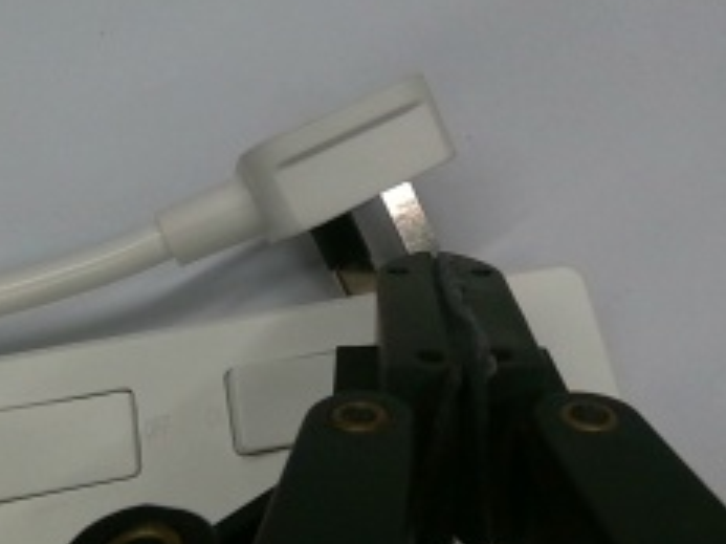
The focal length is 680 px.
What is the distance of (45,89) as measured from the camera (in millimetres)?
156

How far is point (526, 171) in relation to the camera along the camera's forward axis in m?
0.154

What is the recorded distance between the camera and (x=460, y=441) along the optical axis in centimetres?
8.0

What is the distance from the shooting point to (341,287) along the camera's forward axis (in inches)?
5.55

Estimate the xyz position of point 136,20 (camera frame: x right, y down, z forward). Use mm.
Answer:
(-53, -59, 164)

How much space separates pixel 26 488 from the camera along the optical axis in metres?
0.101

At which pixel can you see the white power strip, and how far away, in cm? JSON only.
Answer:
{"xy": [36, 466], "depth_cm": 10.3}

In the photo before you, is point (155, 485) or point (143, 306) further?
point (143, 306)

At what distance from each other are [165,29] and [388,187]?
81mm

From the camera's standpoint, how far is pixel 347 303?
114 mm

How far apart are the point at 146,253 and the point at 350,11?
8.3cm

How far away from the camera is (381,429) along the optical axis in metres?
0.070

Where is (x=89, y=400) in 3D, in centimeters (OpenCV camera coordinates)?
(-4.3, 2.0, 10.6)

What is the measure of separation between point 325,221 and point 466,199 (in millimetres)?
47

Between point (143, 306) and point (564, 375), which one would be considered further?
point (143, 306)

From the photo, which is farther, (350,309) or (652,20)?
(652,20)

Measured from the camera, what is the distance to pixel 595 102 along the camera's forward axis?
16.1cm

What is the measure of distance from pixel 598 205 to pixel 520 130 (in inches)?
0.98
